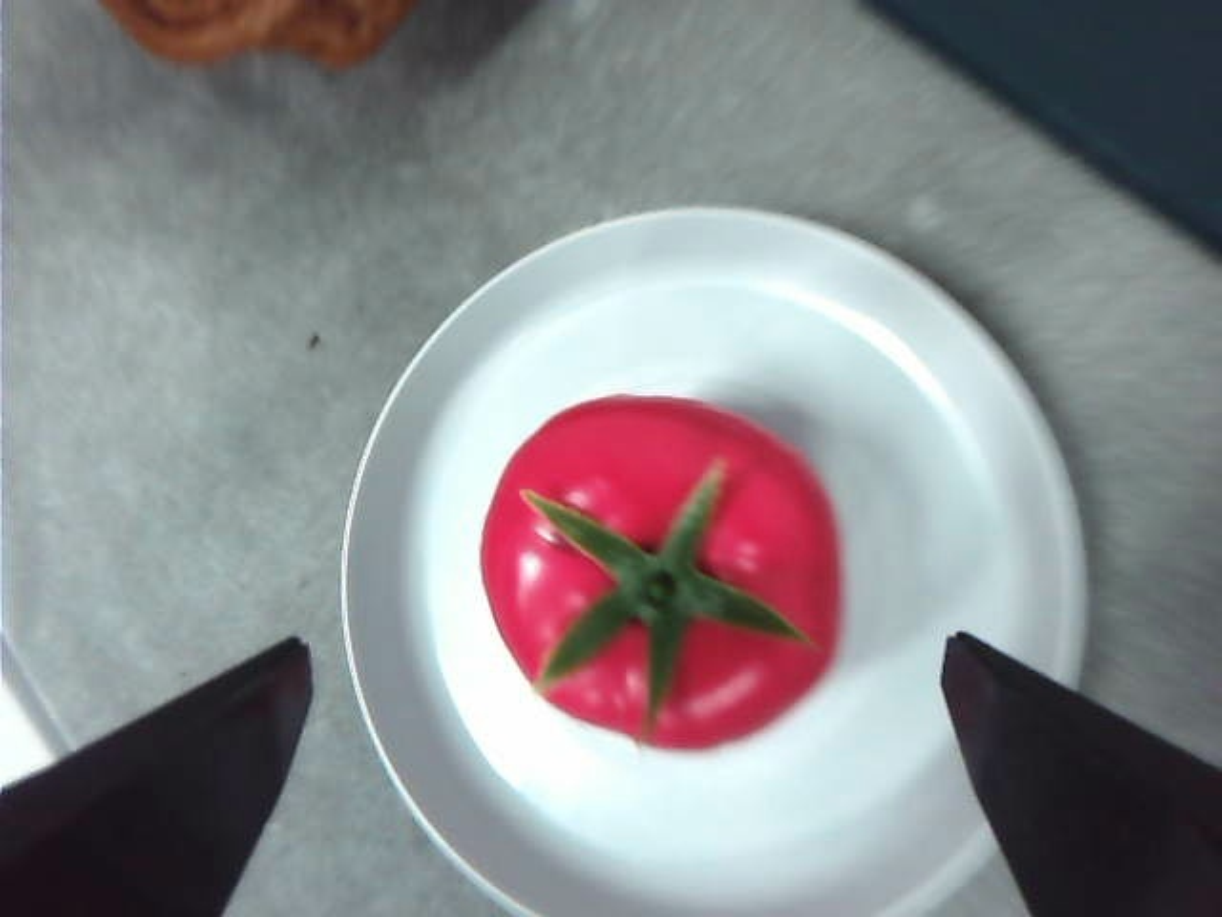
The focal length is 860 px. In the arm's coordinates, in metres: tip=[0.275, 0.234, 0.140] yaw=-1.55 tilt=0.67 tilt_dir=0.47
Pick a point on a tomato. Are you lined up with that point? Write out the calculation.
Tomato: at (663, 570)
Spot straight below the gripper: (708, 659)
Gap right in the image ≈ -0.007 m
Gap up in the image ≈ 0.016 m
Image right, in the arm's axes = (cos(yaw), sin(yaw)) = (cos(-1.55), sin(-1.55)) = (0.021, -1.000)
Image up, in the arm's axes = (-sin(yaw), cos(yaw)) = (1.000, 0.021)
Move = gap right × image right + gap up × image up = -0.007 × (0.021, -1.000) + 0.016 × (1.000, 0.021) = (0.016, 0.007) m
New position = tip + move = (0.275, 0.234) + (0.016, 0.007) = (0.291, 0.241) m
Distance to move = √(0.016² + 0.007²) = 0.017 m
Lined up (within 0.02 m)? 0.017 < 0.02, so yes
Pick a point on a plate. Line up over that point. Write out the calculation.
Plate: at (392, 497)
Spot straight below the gripper: (708, 659)
Gap right in the image ≈ -0.102 m
Gap up in the image ≈ 0.043 m
Image right, in the arm's axes = (cos(yaw), sin(yaw)) = (cos(-1.55), sin(-1.55)) = (0.021, -1.000)
Image up, in the arm's axes = (-sin(yaw), cos(yaw)) = (1.000, 0.021)
Move = gap right × image right + gap up × image up = -0.102 × (0.021, -1.000) + 0.043 × (1.000, 0.021) = (0.041, 0.103) m
New position = tip + move = (0.275, 0.234) + (0.041, 0.103) = (0.316, 0.337) m
Distance to move = √(0.041² + 0.103²) = 0.111 m
Lined up to begin with (within 0.02 m)? 0.111 ≥ 0.02, so no
